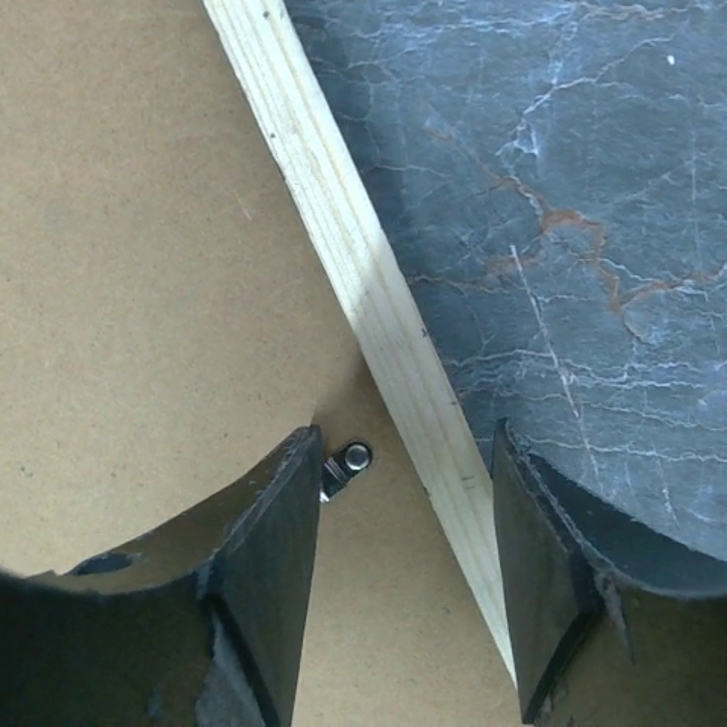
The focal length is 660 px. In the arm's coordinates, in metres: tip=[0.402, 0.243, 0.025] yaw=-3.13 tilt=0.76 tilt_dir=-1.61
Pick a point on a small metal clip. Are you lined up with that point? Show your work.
Small metal clip: at (350, 461)
Where the gripper would land if it went straight down: (404, 437)
Error right in the image ≈ -0.013 m
Error up in the image ≈ -0.009 m
Image right, in the arm's axes = (cos(yaw), sin(yaw)) = (cos(-3.13), sin(-3.13)) = (-1.000, -0.012)
Image up, in the arm's axes = (-sin(yaw), cos(yaw)) = (0.012, -1.000)
Move = error right * image right + error up * image up = -0.013 * (-1.000, -0.012) + (-0.009) * (0.012, -1.000) = (0.013, 0.009) m
New position = tip + move = (0.402, 0.243) + (0.013, 0.009) = (0.415, 0.252) m
Length of the move = sqrt(0.013^2 + 0.009^2) = 0.016 m
Lined up (within 0.02 m)? 0.016 < 0.02, so yes
